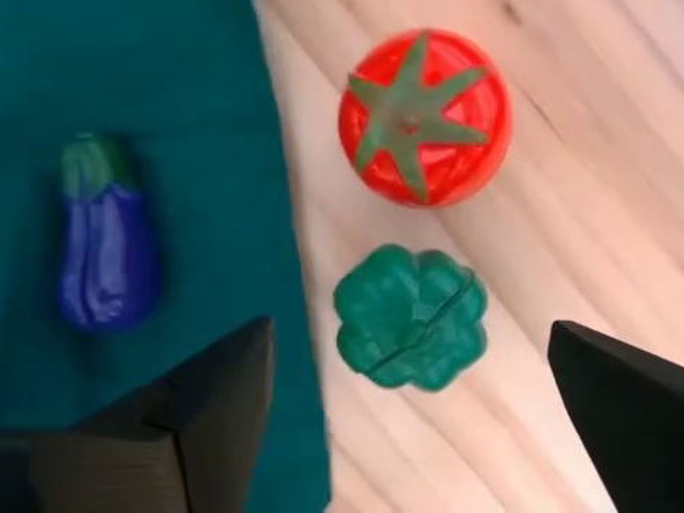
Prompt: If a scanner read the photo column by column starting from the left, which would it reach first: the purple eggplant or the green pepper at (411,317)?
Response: the purple eggplant

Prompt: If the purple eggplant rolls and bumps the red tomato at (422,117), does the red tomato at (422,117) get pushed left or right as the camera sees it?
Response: right

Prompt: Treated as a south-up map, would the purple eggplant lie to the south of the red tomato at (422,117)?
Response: no

